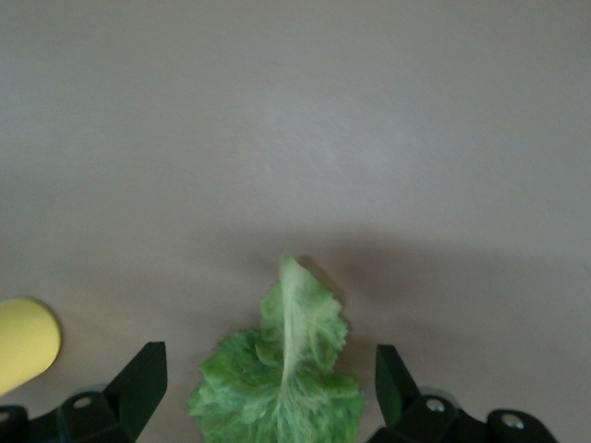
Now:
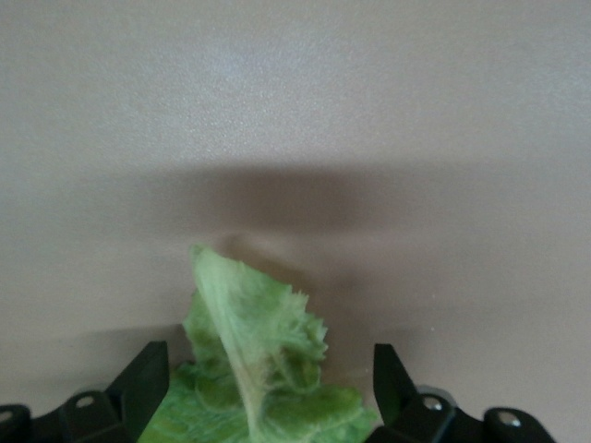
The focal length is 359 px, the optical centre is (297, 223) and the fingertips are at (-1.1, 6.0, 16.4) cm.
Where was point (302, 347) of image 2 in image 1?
[329, 336]
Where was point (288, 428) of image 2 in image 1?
[306, 387]
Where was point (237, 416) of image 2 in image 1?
[275, 372]
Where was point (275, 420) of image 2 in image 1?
[300, 379]
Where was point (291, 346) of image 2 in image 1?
[323, 334]
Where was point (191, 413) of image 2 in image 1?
[247, 362]
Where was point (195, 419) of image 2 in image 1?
[248, 366]
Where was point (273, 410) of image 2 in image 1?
[300, 373]
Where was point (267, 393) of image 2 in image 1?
[299, 360]
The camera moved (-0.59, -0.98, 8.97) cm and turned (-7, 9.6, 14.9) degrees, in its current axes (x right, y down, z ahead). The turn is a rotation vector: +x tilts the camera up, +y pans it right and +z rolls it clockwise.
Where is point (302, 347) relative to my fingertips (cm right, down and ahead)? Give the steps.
Match in image 1: (329, 336)
Lens distortion: small
Corrected for the turn = (329, 336) rotated by (7, -9.6, -14.9) degrees = (291, 285)
Shift in y = 285 − 347 = -62 px
Pixels from centre = 285 − 223 = 62 px
Depth = (focal length × move down − pixels from centre × move ahead) / shift = (359 × (-0.98) − 62 × 8.97) / (-62) = (-351.82 − 556.14) / (-62) = -907.96 / (-62) = 14.6 cm
Right of the camera = (x − centre x) × depth / focal length = (302 − 297) × 14.6 / 359 = 0.2 cm
Down from the camera = (y − centre y) × depth / focal length = (347 − 223) × 14.6 / 359 = 5.0 cm
From the fingertips = (right, down, depth) − fingertips = (0.2, 5.0, 14.6) − (-1.1, 6.0, 16.4) = (1.3, -1.0, -1.8) cm
Is that point where the fingertips would close? maybe
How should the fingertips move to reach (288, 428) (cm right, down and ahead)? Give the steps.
Match in image 1: (306, 387)
Lens distortion: small
Corrected for the turn = (306, 387) rotated by (7, -9.6, -14.9) degrees = (282, 337)
Shift in y = 337 − 428 = -91 px
Pixels from centre = 337 − 223 = 114 px
Depth = (focal length × move down − pixels from centre × move ahead) / shift = (359 × (-0.98) − 114 × 8.97) / (-91) = (-351.82 − 1022.58) / (-91) = -1374.4 / (-91) = 15.1 cm
Right of the camera ≈ -0.4 cm
Down from the camera ≈ 8.8 cm
From the fingertips = (right, down, depth) − fingertips = (-0.4, 8.8, 15.1) − (-1.1, 6.0, 16.4) = (0.7, 2.8, -1.3) cm
Is that point where the fingertips would close? no
